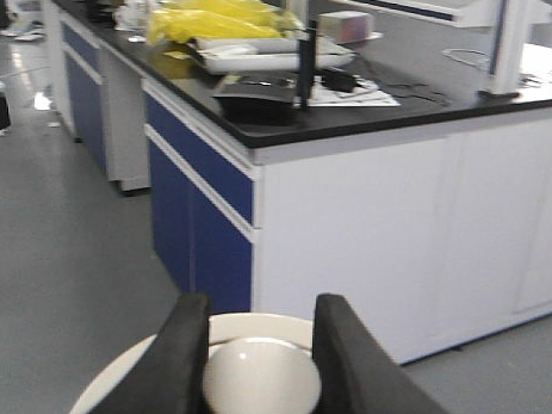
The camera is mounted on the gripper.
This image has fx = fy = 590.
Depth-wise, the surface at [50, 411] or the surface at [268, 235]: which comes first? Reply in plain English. Out of the surface at [50, 411] and the surface at [268, 235], closest to the camera is the surface at [268, 235].
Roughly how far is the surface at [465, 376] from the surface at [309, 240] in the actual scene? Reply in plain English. Straight-line distance, the surface at [465, 376] to the surface at [309, 240]: 0.69 metres.
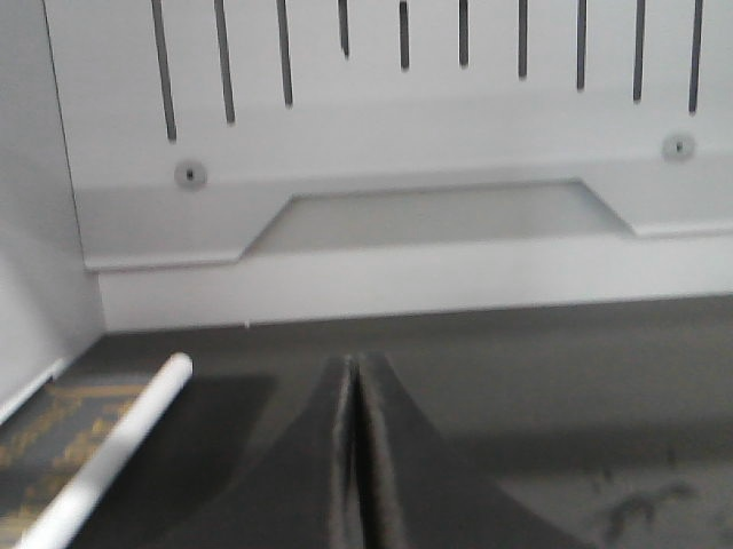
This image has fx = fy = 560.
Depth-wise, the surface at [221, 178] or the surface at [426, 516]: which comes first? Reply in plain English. Out of the surface at [221, 178] and the surface at [426, 516], closest to the camera is the surface at [426, 516].
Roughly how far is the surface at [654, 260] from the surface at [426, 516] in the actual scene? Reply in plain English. Straight-line distance, the surface at [654, 260] to the surface at [426, 516]: 1.12 metres.
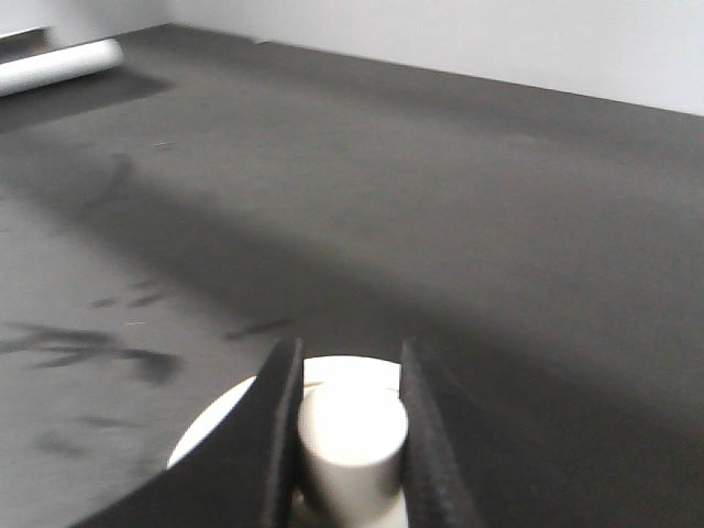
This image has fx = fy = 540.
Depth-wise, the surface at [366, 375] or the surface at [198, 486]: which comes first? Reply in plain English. Out of the surface at [366, 375] and the surface at [198, 486], closest to the camera is the surface at [198, 486].
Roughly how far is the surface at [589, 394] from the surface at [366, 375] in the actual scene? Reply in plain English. Straight-line distance, the surface at [589, 394] to the surface at [366, 375]: 0.19 metres.
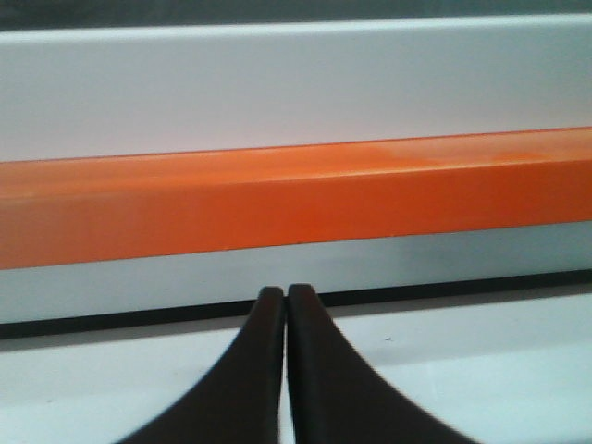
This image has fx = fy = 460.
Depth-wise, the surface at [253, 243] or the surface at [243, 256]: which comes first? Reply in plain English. Out of the surface at [253, 243] and the surface at [243, 256], closest to the camera is the surface at [253, 243].
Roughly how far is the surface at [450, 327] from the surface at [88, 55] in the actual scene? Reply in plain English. Straight-line distance, the surface at [450, 327] to the surface at [88, 55]: 0.16 metres.
